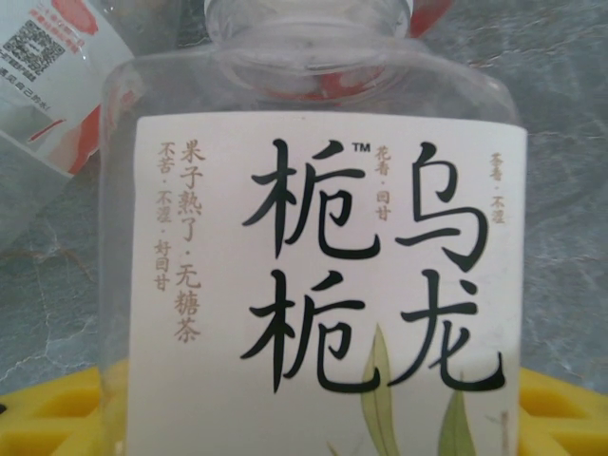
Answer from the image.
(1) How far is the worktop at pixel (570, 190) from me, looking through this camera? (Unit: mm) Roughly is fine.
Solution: 204 mm.
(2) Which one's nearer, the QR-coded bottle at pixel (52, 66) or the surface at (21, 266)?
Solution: The QR-coded bottle at pixel (52, 66).
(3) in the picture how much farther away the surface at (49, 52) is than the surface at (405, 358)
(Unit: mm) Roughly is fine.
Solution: 53 mm.
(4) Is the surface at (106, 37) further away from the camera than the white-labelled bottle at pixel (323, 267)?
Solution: Yes.
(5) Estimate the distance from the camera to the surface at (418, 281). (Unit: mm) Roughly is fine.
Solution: 56 mm.
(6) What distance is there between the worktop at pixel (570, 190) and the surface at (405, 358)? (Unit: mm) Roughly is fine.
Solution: 205 mm.
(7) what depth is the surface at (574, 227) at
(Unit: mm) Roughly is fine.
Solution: 201 mm.
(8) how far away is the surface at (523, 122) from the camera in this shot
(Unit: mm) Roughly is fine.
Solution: 205 mm.
